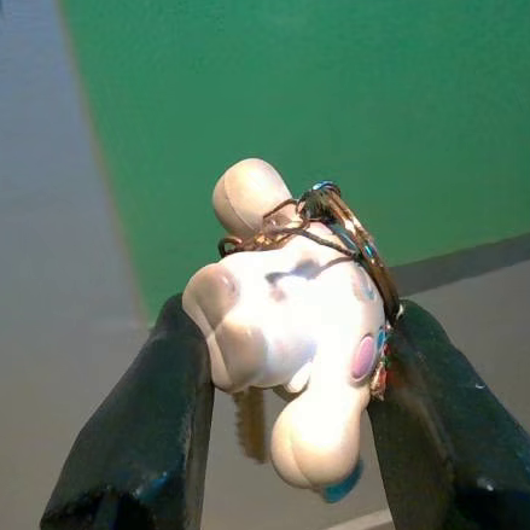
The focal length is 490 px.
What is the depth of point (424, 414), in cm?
6.9
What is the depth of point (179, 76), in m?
0.266
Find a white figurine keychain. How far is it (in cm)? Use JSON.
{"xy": [296, 310], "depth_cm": 8.1}
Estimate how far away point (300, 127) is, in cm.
30.2
